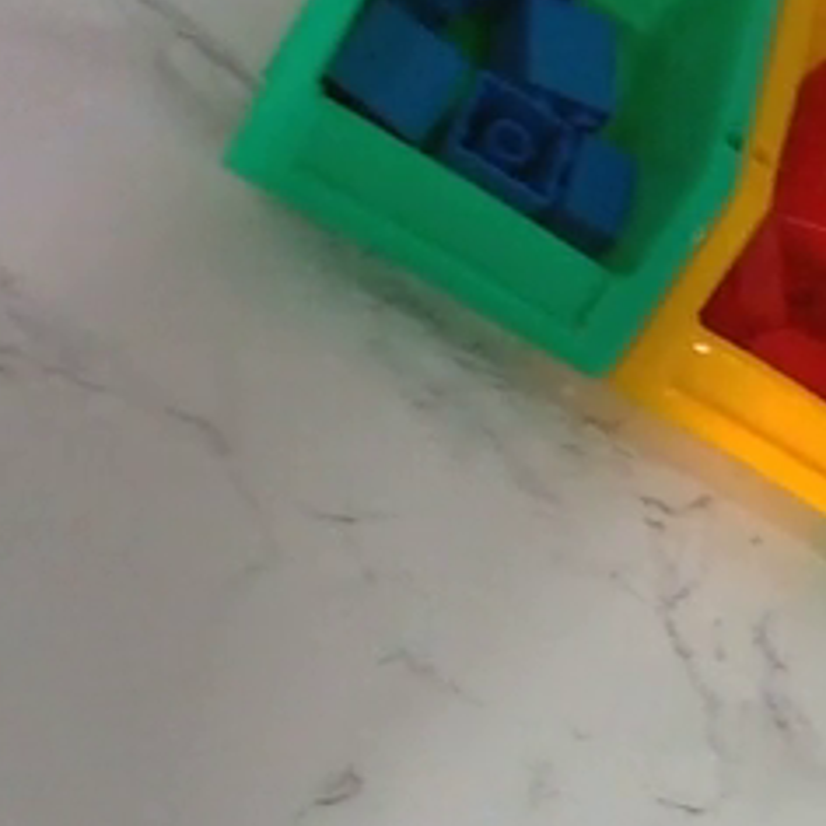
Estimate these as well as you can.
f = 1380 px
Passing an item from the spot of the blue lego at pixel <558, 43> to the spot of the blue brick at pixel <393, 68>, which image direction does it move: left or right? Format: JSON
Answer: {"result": "left"}
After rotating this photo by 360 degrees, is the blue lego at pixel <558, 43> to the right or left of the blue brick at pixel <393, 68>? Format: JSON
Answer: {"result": "right"}
